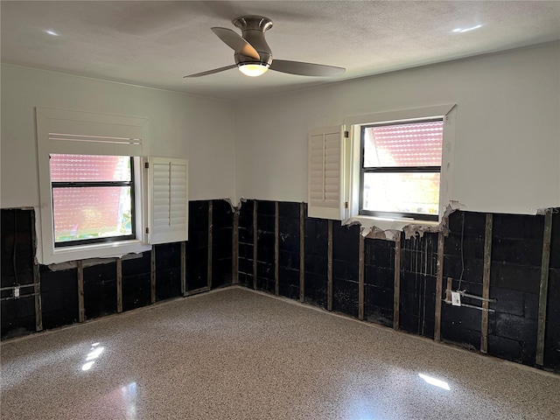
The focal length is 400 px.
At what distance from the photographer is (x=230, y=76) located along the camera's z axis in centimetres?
384

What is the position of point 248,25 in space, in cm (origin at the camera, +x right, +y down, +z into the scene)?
(-19, -112, 240)

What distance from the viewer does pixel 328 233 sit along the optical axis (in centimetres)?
435

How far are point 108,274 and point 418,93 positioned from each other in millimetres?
3597

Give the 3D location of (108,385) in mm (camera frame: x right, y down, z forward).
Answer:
(-1227, 1258, 2838)

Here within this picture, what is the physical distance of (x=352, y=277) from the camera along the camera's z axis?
4195mm

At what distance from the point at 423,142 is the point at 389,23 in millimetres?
1480

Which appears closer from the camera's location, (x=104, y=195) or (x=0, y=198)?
(x=0, y=198)

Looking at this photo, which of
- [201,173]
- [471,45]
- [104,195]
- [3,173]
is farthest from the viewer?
[201,173]

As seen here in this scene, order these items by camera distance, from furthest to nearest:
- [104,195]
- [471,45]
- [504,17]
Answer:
[104,195]
[471,45]
[504,17]

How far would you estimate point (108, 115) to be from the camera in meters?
4.09

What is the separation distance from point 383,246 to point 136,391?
2511 mm

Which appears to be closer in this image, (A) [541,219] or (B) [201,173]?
(A) [541,219]

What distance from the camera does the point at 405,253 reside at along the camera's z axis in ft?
12.4

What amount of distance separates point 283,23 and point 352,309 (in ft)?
9.64

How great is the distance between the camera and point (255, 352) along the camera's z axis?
338cm

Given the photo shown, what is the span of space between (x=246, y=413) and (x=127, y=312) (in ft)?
7.73

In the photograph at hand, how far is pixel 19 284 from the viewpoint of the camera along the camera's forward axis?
364 centimetres

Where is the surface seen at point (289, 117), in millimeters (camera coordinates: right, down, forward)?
(109, -1091, 4676)

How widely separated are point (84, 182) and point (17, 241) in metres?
0.82

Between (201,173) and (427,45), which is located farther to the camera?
(201,173)

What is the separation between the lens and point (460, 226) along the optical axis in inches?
134

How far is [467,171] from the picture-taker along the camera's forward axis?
3332mm
